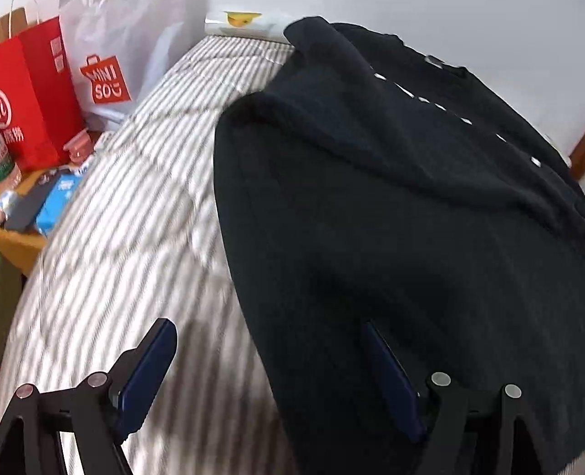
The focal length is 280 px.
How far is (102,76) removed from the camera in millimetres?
309

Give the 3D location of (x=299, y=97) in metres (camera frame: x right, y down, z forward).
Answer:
(0.008, -0.114, 0.208)

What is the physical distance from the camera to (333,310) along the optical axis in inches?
5.57

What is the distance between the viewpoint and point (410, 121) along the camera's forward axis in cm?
25.4

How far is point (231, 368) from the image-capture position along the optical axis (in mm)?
115

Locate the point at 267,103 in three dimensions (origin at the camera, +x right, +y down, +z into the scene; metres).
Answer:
(-0.017, -0.101, 0.194)

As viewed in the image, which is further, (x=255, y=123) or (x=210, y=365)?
(x=255, y=123)

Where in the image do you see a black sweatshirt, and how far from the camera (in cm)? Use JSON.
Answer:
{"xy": [410, 214], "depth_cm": 18.4}

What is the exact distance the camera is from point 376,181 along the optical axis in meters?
0.193

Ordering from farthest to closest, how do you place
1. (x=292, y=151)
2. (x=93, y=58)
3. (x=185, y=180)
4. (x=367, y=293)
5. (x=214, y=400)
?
(x=93, y=58), (x=292, y=151), (x=185, y=180), (x=367, y=293), (x=214, y=400)

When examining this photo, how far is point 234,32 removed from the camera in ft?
1.113

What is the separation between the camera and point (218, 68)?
0.281m

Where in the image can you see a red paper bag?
(18, 91)

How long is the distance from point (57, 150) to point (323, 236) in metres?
0.468

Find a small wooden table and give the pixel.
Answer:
(9, 237)

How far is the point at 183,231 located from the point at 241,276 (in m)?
0.045

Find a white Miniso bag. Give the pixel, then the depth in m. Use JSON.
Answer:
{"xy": [114, 46], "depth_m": 0.271}

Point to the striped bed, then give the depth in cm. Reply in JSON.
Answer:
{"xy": [128, 223], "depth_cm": 14.6}

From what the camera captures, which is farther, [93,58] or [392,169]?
[93,58]

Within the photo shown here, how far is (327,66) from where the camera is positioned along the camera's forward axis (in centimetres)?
26.0

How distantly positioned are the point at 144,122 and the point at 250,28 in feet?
0.870

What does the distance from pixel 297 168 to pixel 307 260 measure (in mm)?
70
